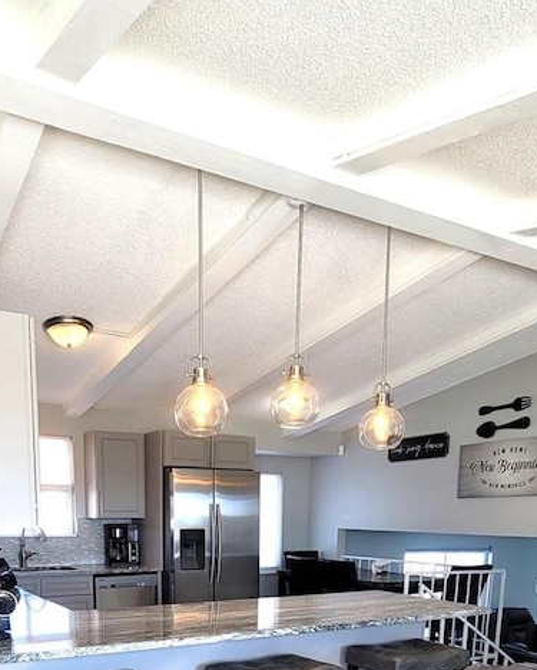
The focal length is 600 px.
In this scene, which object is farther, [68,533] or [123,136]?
[68,533]

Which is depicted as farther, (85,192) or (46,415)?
(46,415)

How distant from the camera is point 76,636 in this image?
222cm

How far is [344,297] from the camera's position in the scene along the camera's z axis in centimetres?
451

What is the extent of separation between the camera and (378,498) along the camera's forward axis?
22.1 feet

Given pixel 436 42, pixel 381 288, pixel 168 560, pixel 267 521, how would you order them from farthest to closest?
pixel 267 521, pixel 168 560, pixel 381 288, pixel 436 42

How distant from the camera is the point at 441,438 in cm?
619

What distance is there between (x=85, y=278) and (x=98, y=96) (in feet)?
4.95

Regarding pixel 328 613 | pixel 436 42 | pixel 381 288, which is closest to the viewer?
pixel 436 42

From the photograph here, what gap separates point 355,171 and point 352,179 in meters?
0.07

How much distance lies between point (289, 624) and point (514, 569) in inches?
223

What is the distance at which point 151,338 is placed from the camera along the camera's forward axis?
4207 millimetres

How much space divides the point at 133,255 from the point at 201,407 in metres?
1.11

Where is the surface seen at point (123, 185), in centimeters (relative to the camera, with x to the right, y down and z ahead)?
(-71, -72, 296)

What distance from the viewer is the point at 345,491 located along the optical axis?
7.17 metres

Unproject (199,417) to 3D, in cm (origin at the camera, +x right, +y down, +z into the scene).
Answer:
(-34, 41, 288)

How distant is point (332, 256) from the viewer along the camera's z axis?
13.1 feet

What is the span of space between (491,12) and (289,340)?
3110 mm

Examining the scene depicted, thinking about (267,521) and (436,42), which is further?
(267,521)

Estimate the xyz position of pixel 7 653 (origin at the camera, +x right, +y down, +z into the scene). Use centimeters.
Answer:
(-93, 113, 196)

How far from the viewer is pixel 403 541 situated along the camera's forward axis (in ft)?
23.2

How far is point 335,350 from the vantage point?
17.0 feet

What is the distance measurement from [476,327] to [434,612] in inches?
111
